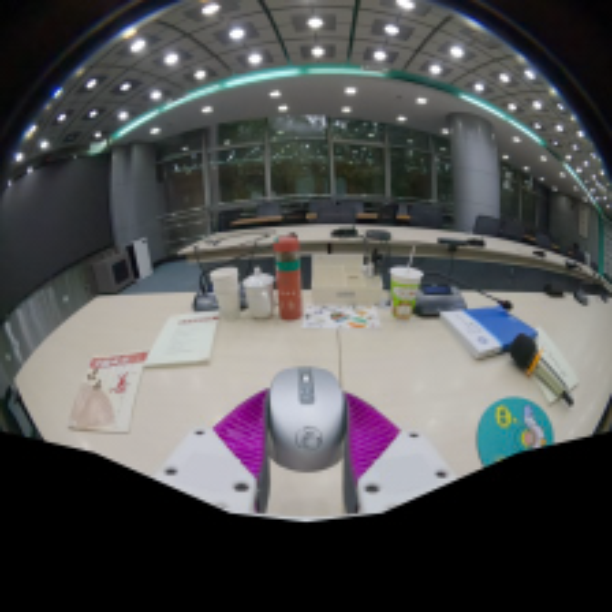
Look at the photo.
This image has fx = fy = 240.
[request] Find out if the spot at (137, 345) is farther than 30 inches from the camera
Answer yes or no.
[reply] No
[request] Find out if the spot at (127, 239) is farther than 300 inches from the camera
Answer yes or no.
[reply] No
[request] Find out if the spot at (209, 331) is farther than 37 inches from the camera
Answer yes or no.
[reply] No
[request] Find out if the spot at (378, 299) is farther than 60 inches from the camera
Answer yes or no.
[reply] No
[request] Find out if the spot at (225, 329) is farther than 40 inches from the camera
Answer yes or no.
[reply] No
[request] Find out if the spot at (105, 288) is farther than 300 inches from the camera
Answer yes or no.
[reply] No
